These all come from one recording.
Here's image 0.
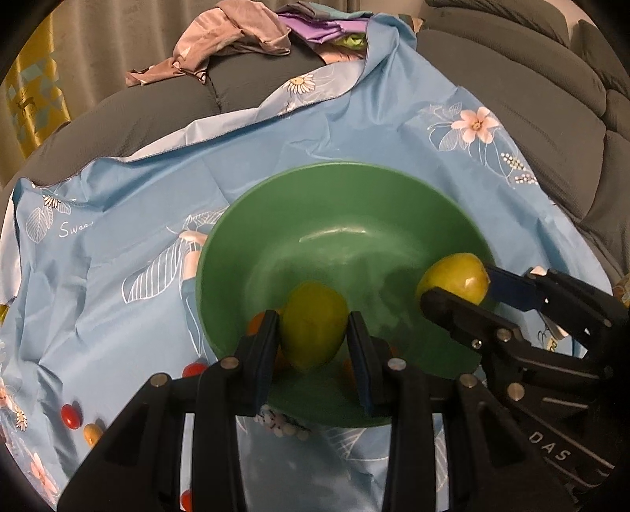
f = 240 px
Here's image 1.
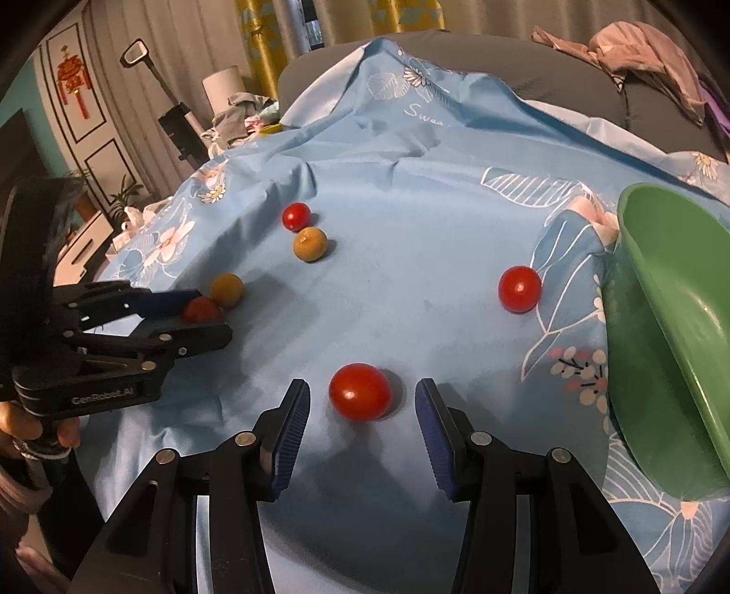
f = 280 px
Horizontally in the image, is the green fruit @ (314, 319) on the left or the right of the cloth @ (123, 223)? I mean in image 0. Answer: right
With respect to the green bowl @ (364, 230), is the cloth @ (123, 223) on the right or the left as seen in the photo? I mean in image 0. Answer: left
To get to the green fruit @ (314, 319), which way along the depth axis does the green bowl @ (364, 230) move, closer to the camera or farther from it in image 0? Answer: closer
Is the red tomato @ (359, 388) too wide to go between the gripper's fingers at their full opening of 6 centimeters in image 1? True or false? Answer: false
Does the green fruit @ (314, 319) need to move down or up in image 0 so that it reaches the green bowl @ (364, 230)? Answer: up
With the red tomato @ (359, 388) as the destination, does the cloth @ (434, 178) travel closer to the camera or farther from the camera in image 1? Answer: closer
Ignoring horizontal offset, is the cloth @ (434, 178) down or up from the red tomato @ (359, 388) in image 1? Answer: up
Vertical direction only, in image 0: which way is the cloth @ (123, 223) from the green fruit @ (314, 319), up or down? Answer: up
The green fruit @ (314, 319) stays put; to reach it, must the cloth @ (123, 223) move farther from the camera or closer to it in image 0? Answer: closer
